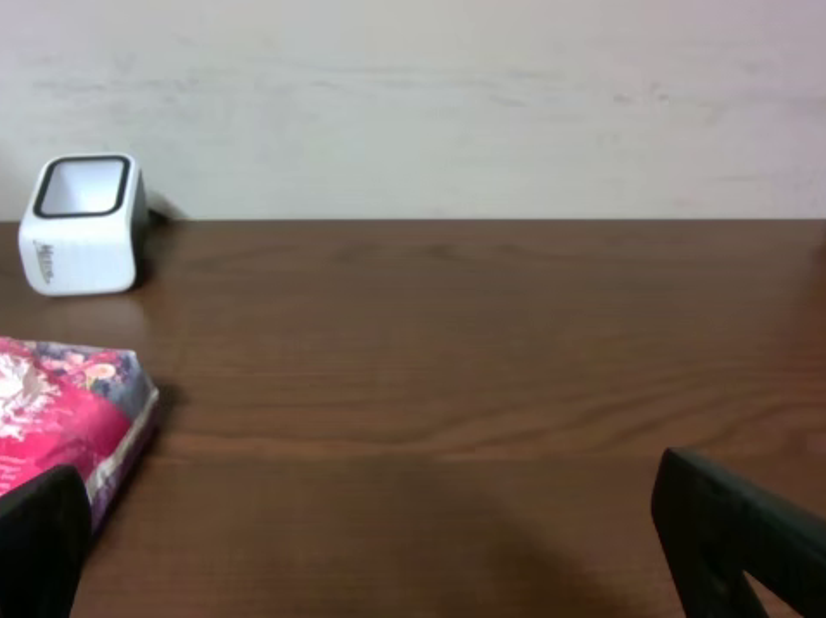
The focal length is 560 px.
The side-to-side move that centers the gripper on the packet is 6.5 inches to the left.
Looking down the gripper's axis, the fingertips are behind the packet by 5.6 inches.
